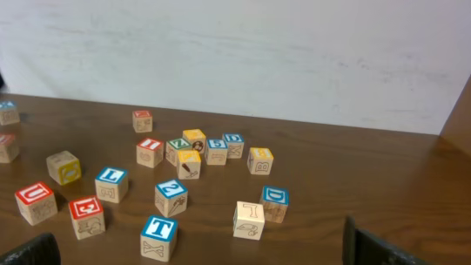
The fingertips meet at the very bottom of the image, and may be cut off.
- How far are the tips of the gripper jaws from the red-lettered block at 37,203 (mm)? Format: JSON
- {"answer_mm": 267}
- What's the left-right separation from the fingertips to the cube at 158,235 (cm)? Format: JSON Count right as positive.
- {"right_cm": -4.0}
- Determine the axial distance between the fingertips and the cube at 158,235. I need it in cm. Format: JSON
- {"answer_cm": 14.5}
